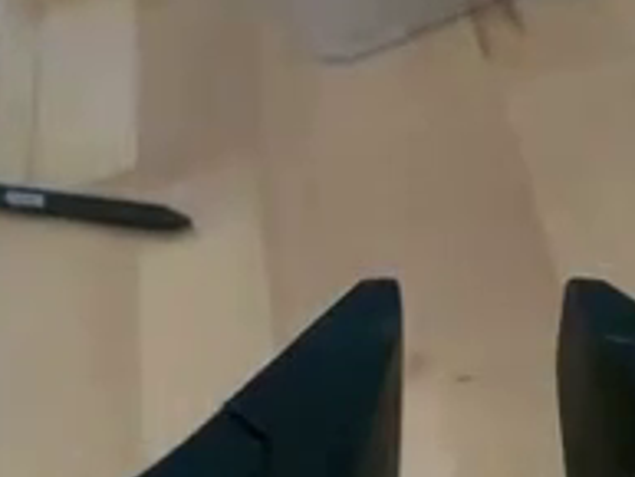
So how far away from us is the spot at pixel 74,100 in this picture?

45.6 cm

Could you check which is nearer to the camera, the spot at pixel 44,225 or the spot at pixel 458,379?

The spot at pixel 458,379

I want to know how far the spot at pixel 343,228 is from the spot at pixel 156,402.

8.5 cm

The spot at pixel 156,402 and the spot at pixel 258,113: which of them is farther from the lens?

The spot at pixel 258,113

